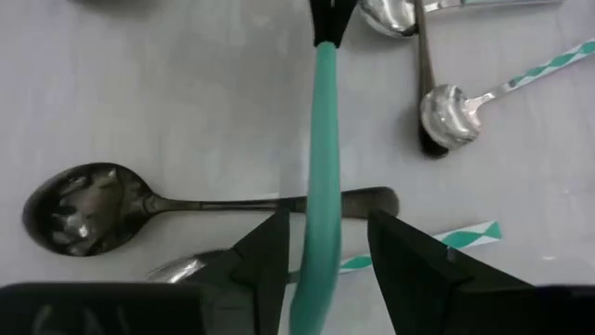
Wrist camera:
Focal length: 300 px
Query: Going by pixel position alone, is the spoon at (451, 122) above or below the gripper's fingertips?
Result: above
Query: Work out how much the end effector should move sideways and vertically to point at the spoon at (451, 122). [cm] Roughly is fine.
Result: right 7 centimeters, up 2 centimeters
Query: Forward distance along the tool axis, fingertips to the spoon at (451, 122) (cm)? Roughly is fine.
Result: 6 centimeters
